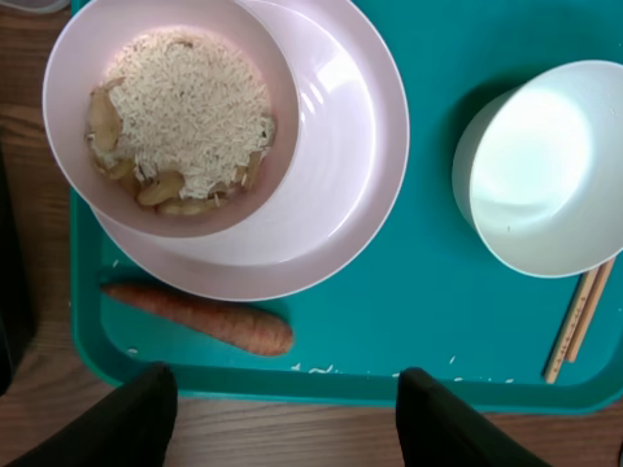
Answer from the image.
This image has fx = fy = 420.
**Question:** gripper needs to line up with the bowl near (109, 23). which way should it move sideways, left or right?
**Answer:** Left.

**Question:** Which direction in the image, down or up, should the wider pale plate near (268, 258) be moved toward the bowl near (109, 23)?
**Answer:** Up.

**Question:** So in this frame, is the gripper off to the left or the right of the wider pale plate near (268, 258)?
**Answer:** Right.

**Question:** Would the fingertips stop short of being level with the bowl near (109, 23) if the gripper moved 0.065 m the way it points?
**Answer:** Yep.

